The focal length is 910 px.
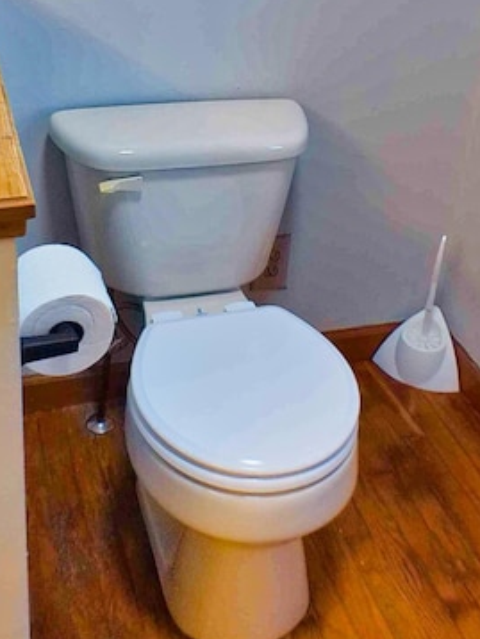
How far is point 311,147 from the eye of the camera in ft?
5.91

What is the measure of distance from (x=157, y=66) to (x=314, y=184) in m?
0.43

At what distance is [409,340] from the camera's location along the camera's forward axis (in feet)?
6.81

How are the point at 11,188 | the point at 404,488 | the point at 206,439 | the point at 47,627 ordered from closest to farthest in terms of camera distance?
1. the point at 11,188
2. the point at 206,439
3. the point at 47,627
4. the point at 404,488

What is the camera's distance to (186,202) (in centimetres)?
158

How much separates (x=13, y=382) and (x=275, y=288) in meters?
1.10

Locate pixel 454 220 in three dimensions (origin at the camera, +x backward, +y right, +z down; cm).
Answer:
(-202, 47, -22)

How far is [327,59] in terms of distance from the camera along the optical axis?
1710mm

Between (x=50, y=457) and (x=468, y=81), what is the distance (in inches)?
44.8

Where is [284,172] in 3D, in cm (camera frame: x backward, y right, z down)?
(-162, 8, -27)

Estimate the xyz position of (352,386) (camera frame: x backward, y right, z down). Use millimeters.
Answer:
(-1453, 173, 98)

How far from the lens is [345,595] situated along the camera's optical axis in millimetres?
1663

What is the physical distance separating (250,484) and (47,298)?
1.26ft

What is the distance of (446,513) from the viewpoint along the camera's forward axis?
6.01 ft

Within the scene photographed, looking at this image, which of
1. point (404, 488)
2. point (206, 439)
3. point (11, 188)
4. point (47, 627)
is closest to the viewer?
point (11, 188)

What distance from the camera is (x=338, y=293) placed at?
2045mm

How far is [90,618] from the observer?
5.21ft

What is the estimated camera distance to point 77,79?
1.59 m

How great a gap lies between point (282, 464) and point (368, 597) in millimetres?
469

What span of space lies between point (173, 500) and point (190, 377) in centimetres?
18

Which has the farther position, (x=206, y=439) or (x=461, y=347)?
(x=461, y=347)

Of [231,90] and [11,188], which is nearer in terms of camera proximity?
[11,188]

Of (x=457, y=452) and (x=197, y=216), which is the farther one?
(x=457, y=452)
